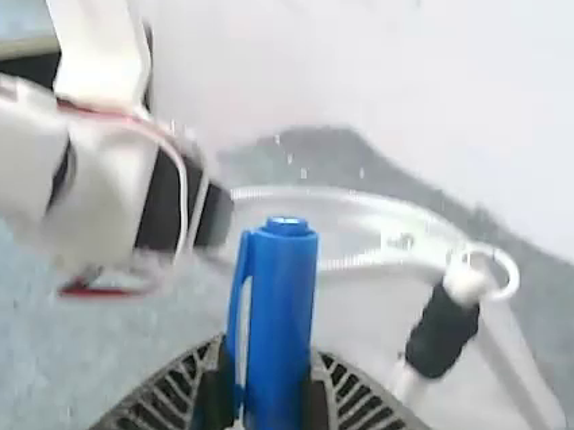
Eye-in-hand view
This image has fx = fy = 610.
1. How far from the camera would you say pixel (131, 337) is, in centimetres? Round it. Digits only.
45
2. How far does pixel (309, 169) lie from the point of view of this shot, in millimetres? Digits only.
668
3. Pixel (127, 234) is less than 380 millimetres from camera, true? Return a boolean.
True
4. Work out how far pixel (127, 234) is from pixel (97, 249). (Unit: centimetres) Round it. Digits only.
1
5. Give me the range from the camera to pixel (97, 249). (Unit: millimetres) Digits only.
200
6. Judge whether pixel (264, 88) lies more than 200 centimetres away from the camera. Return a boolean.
False
